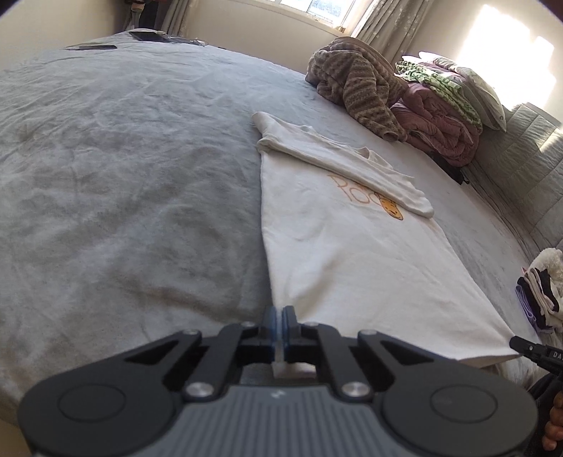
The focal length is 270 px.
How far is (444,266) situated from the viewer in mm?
351

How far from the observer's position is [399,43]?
2.018 metres

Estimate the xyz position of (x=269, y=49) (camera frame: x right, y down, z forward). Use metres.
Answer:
(-0.111, -1.731, 2.147)

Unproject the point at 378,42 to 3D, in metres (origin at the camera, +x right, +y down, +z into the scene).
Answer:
(0.934, -1.831, 2.003)

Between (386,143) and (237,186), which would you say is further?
(386,143)

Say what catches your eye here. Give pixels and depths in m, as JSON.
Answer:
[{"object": "cream shirt", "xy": [337, 255], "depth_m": 0.262}, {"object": "rumpled brown striped blanket", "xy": [356, 91], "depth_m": 0.866}, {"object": "grey bed", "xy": [120, 176], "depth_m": 0.227}]

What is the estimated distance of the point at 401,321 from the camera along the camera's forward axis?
220 mm

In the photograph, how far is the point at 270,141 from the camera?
36.9cm

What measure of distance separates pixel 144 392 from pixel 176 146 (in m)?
0.302

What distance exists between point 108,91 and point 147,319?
455mm

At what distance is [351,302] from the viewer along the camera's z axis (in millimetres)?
213

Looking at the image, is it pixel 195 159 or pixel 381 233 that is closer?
pixel 195 159

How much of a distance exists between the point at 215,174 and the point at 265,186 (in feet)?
0.188

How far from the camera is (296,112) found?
0.622 meters

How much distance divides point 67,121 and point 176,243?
27.8 cm

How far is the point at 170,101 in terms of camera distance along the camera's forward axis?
40.2cm

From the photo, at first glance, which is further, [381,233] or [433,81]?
[433,81]

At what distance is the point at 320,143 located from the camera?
0.465 metres
